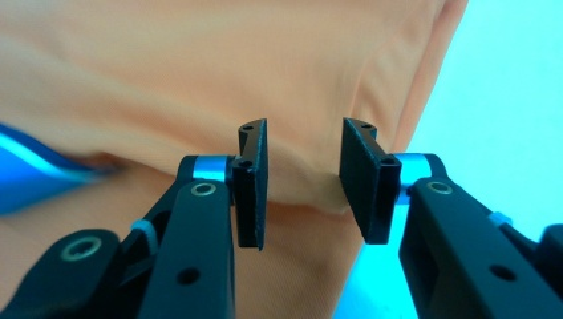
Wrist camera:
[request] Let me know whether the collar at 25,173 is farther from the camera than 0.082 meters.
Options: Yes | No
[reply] Yes
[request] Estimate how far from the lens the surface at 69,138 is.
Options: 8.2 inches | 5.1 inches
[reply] 5.1 inches
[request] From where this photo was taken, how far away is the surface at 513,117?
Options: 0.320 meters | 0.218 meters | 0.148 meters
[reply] 0.148 meters
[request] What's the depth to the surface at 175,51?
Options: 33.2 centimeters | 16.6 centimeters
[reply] 16.6 centimeters
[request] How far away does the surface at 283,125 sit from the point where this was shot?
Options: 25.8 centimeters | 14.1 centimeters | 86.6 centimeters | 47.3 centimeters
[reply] 14.1 centimeters
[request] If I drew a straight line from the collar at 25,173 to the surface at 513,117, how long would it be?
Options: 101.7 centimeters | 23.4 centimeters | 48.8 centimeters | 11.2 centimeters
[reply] 23.4 centimeters
